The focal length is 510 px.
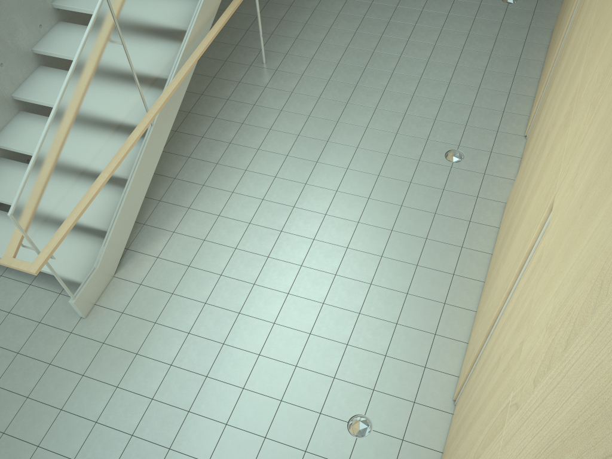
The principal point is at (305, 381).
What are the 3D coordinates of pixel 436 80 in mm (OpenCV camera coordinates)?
(1443, -3320, 5609)

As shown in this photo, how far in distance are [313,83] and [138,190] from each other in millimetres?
2542

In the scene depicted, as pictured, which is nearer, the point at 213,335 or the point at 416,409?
the point at 416,409

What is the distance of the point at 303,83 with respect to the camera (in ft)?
18.7

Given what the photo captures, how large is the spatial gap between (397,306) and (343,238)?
0.87m

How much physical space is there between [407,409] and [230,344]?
1.53 m

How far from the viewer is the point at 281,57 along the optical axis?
5.95 metres

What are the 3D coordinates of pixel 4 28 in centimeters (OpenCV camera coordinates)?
(-272, -318, 457)

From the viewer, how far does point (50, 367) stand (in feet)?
13.7

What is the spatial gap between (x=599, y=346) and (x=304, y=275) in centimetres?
367

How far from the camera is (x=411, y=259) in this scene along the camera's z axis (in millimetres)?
4504

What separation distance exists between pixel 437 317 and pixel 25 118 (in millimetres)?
4359

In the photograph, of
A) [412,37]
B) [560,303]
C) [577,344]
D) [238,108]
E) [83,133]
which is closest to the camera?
[577,344]

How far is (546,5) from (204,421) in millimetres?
6512

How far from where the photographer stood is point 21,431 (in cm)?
393

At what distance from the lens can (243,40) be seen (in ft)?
20.2

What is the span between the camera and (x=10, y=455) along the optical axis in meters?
3.85

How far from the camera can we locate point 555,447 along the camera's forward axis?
1.03m

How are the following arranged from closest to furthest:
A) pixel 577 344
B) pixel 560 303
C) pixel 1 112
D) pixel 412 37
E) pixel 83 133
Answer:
pixel 577 344
pixel 560 303
pixel 83 133
pixel 1 112
pixel 412 37

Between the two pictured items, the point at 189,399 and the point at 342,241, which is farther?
the point at 342,241

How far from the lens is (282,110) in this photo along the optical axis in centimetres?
551

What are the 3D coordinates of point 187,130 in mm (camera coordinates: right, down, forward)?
(-1266, -2690, 5444)

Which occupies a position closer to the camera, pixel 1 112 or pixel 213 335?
pixel 213 335
